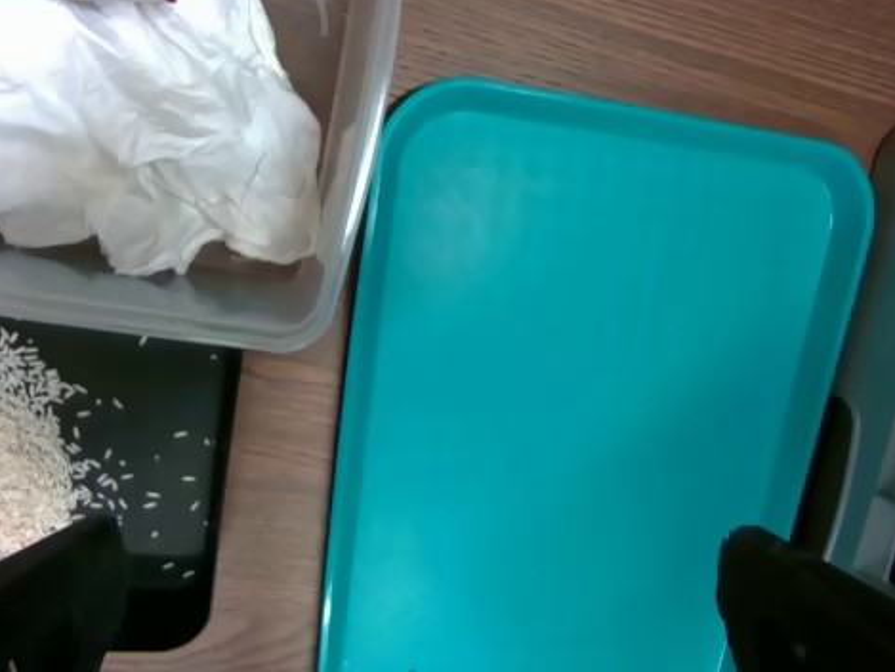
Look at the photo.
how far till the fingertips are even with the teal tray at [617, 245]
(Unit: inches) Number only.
10.6
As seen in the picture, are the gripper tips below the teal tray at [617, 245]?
yes
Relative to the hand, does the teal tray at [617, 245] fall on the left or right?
right
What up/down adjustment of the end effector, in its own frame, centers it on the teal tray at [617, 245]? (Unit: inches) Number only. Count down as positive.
1.6
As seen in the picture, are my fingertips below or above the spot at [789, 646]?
above
